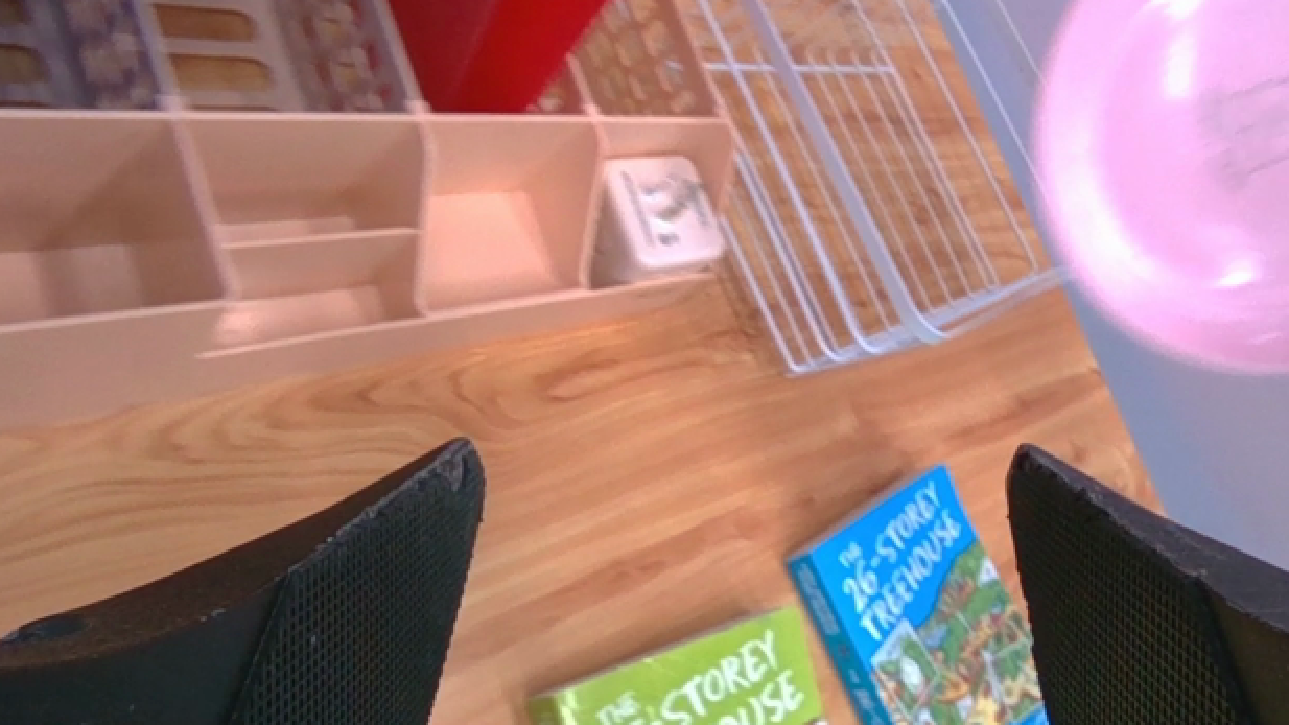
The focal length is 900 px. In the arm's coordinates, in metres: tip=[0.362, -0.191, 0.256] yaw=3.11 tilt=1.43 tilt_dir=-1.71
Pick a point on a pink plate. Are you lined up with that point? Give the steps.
Pink plate: pixel (1285, 113)
Where the gripper would land, going straight down: (316, 672)
Error right in the picture ≈ 0.246 m
Error up in the picture ≈ 0.203 m
Picture right, in the arm's axes = (cos(yaw), sin(yaw)) = (cos(3.11), sin(3.11)) = (-1.000, 0.032)
Picture up, in the arm's axes = (-sin(yaw), cos(yaw)) = (-0.032, -1.000)
Move = error right × picture right + error up × picture up = 0.246 × (-1.000, 0.032) + 0.203 × (-0.032, -1.000) = (-0.252, -0.195) m
Target = tip + move = (0.362, -0.191) + (-0.252, -0.195) = (0.110, -0.386) m
Distance to move = √((-0.252)² + (-0.195)²) = 0.319 m
Lined up (within 0.02 m)? 0.319 ≥ 0.02, so no
